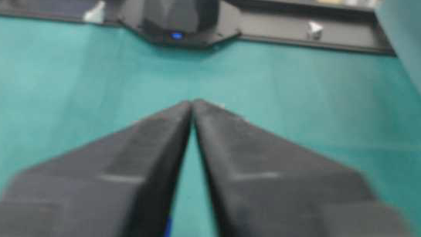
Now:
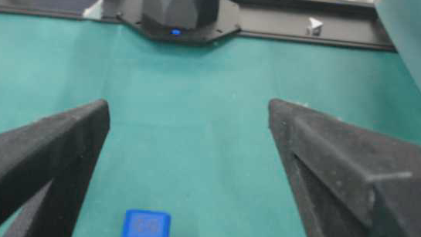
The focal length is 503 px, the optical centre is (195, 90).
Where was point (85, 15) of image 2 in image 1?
[86, 18]
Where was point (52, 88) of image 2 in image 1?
[54, 91]
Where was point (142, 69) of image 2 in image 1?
[143, 72]
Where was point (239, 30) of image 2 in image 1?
[240, 34]
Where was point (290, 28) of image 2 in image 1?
[291, 33]
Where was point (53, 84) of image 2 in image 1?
[54, 87]
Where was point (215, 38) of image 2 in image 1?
[216, 42]
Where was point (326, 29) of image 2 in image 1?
[326, 34]
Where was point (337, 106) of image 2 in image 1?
[337, 110]
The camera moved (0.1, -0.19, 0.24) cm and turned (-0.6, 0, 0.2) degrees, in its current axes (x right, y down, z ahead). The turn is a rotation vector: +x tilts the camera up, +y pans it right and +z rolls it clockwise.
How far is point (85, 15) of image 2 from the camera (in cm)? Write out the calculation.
Match in image 1: (86, 18)
Lens distortion: small
Without the rotation = (86, 18) rotated by (0.6, 0, -0.2) degrees = (86, 13)
Shift in y = 13 - 15 = -2 px, too small to triangulate
Depth ~ 72.0 cm
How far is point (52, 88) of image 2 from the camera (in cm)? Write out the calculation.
Match in image 1: (54, 91)
Lens distortion: small
Without the rotation = (54, 91) rotated by (0.6, 0, -0.2) degrees = (54, 86)
Shift in x = 54 - 52 = 2 px, too small to triangulate
Depth ~ 58.8 cm
